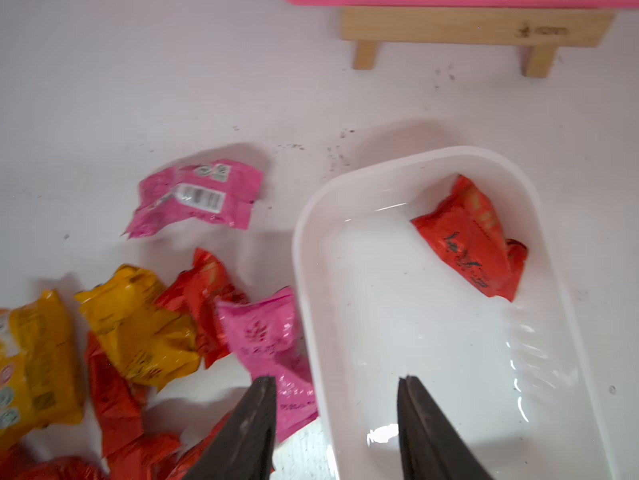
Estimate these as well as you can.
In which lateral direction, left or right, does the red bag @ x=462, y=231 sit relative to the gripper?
right
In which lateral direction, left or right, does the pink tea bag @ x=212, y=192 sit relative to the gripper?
left
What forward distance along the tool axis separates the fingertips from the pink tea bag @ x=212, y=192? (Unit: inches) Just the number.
5.6
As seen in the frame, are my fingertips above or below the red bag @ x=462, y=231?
below
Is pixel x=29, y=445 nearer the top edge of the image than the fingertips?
no
